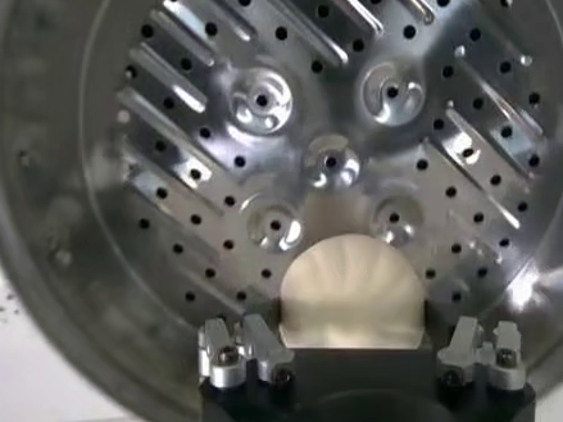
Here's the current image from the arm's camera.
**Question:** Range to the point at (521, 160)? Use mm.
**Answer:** 227 millimeters

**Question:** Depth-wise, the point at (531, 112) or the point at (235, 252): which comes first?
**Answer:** the point at (531, 112)

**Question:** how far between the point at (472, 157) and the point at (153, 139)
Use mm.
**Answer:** 184 millimeters

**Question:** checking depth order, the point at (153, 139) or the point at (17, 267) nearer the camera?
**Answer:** the point at (17, 267)

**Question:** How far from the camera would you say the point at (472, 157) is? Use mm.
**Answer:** 231 millimeters

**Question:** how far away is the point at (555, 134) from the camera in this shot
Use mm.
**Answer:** 218 millimeters

